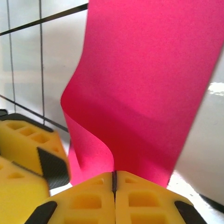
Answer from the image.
Input: From this vantage point, how far off is the paper seen at [148, 93]? In m, please. Number only.
Output: 0.101
Input: How far would I have to move to get from the surface at [109, 67] to the paper seen at [148, 93] in a straight line? In m, please. Number only.
Output: 0.035
Input: Need depth of the surface at [109, 67] from the camera. In m, please. Number only.
Output: 0.121
Input: Please give distance of the surface at [52, 20] from the surface at [44, 38]. In m, please. Number only.
Output: 0.022
Input: From this vantage point, how far off is the surface at [97, 80]? In m, please. Number only.
Output: 0.131
Input: Distance of the surface at [167, 89] from the lens? In m, please. Number only.
Output: 0.093
Input: Order the surface at [41, 161] and the surface at [52, 20] by distance to the camera: which is closest?
Output: surface at [41, 161]
Input: I need to know which of the surface at [44, 38] and the surface at [216, 181] is farther from the camera.
Output: surface at [44, 38]
